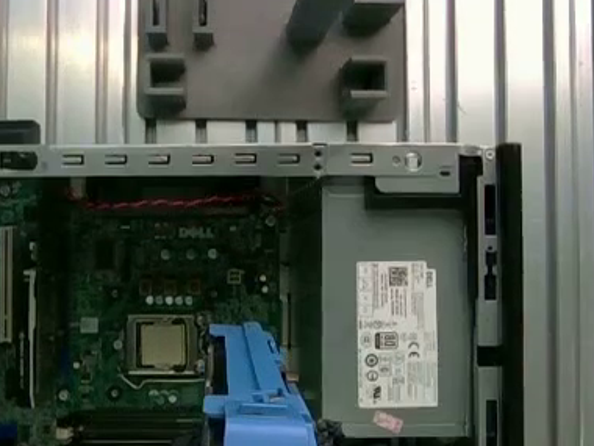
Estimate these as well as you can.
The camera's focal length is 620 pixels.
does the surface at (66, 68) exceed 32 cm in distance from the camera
yep
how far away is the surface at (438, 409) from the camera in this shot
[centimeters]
approx. 34.2 cm
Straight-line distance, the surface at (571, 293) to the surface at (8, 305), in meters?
approx. 0.435 m
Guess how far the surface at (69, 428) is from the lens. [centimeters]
approx. 43.6 cm
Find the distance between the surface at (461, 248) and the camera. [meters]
approx. 0.345 m
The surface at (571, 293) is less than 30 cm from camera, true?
nope
